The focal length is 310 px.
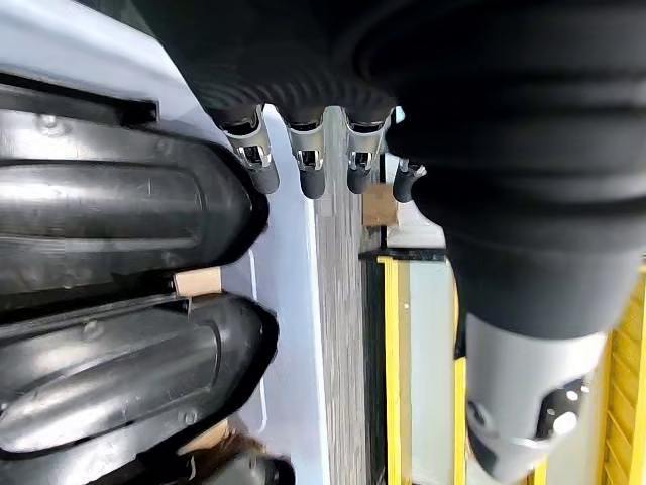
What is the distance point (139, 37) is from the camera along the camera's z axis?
0.22 m

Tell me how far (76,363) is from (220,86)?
0.28 meters

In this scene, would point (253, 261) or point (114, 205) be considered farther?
point (253, 261)

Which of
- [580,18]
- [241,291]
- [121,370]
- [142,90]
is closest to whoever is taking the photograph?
[580,18]

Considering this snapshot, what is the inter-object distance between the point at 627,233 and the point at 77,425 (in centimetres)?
35.4

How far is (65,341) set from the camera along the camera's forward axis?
0.824 ft

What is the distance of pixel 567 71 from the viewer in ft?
0.13

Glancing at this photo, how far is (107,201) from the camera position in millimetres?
281

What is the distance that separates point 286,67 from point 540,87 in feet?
0.17

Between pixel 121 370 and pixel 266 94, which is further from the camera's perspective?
pixel 121 370

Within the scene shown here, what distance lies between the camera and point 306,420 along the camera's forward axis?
44.5 cm

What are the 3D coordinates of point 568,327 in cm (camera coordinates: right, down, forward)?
(3.9, 1.1, 5.2)

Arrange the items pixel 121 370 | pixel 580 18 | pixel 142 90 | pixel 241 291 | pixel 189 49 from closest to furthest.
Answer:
pixel 580 18
pixel 189 49
pixel 142 90
pixel 121 370
pixel 241 291

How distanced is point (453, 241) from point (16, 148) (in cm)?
29.8

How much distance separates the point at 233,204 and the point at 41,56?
0.24m

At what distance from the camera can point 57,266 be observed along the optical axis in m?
0.25

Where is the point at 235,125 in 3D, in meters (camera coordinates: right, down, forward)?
(-0.035, -0.050, 0.118)

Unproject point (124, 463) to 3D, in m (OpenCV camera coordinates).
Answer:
(-0.184, 0.181, 0.283)

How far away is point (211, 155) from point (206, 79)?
33.2 cm

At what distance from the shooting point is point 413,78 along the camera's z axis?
5.5 cm

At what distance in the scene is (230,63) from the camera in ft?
0.24

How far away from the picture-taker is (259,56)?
69 millimetres

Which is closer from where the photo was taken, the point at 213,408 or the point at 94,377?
the point at 94,377
